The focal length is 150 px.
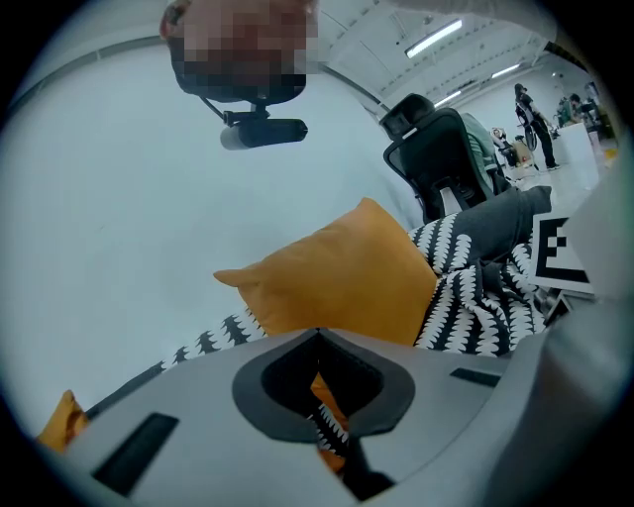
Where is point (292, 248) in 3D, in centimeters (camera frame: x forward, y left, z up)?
(25.9, 4.2, 0.9)

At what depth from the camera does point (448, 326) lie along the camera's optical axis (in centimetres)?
24.6

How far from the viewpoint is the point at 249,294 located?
0.22m

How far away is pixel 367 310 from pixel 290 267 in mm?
138

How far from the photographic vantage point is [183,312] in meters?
0.25

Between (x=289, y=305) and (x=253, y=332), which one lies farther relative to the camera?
(x=253, y=332)

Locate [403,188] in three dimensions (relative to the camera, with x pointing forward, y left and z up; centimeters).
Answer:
(128.4, -85.4, 63.7)

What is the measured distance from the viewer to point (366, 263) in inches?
10.49

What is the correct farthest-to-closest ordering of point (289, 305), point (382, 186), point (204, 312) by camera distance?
point (382, 186) → point (204, 312) → point (289, 305)

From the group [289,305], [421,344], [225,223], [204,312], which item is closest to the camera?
[289,305]

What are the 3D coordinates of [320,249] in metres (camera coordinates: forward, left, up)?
(0.259, -0.006, 0.007)

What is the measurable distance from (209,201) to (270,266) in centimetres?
28.5

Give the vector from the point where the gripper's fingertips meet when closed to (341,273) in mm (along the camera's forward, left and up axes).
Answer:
(126, -31, 20)

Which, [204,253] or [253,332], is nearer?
[253,332]

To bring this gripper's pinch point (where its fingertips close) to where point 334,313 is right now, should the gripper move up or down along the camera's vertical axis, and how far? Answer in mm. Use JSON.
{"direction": "down", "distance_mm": 33}

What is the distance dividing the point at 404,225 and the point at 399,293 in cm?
101.2

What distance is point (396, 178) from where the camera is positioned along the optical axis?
1.24 m

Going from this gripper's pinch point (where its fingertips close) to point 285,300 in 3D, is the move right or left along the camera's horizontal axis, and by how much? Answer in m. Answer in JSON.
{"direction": "left", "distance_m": 0.052}

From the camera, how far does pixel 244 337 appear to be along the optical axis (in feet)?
0.83

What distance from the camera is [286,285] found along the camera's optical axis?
8.12 inches

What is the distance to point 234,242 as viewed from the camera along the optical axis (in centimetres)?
35.4

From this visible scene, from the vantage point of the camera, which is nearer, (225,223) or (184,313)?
(184,313)

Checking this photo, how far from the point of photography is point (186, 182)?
296 mm

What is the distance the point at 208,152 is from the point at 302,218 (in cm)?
36.8

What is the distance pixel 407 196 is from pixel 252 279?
1.58 m

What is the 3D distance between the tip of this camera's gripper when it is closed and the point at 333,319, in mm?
99

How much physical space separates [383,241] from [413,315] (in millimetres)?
179
